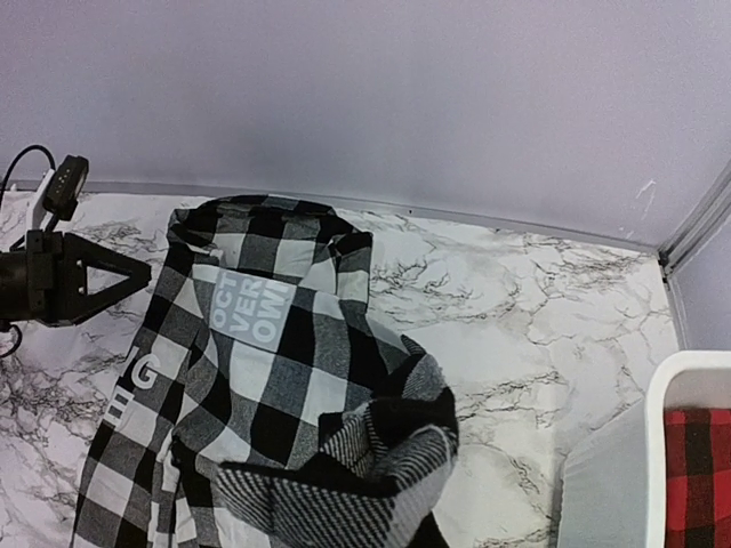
Measured from the camera, the spot at pixel [637, 256] is 419 mm away.
The z-distance from the camera to the spot at pixel [540, 137] is 361 mm.
Comparing the spot at pixel [327, 330] and the spot at pixel [639, 170], the smaller distance from the camera belongs to the spot at pixel [327, 330].
A string stretched from the spot at pixel [395, 325] to the spot at pixel [327, 330] would measure 92 mm.
